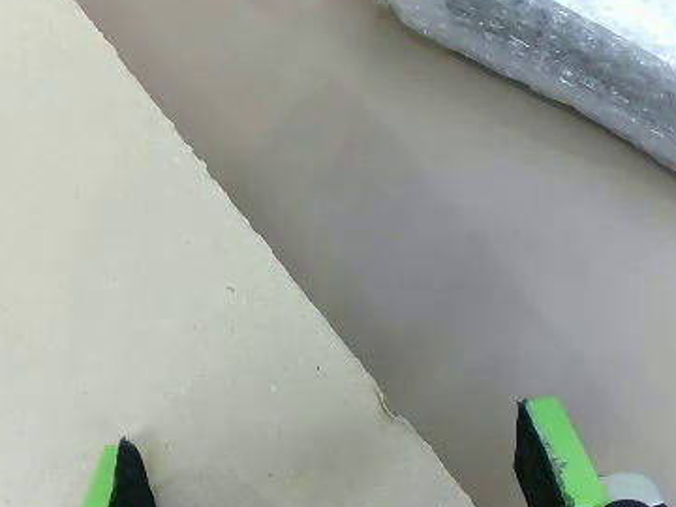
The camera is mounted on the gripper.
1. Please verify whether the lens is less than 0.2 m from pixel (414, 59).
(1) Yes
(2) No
2
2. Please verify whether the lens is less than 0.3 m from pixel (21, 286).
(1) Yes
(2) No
1
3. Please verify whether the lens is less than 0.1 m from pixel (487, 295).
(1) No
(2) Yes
1
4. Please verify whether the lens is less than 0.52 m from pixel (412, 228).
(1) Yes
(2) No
1
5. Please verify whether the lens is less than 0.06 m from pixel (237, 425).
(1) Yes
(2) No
2
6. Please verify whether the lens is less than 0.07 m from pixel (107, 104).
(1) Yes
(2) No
2
